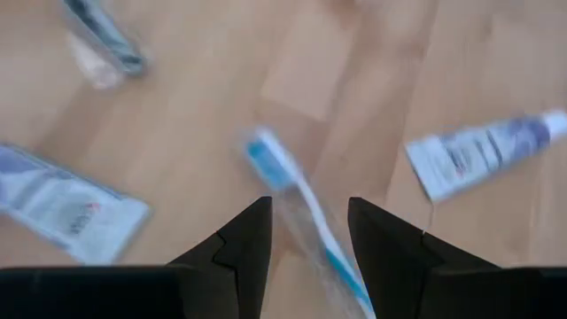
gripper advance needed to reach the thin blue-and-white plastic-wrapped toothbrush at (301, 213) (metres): 0.04
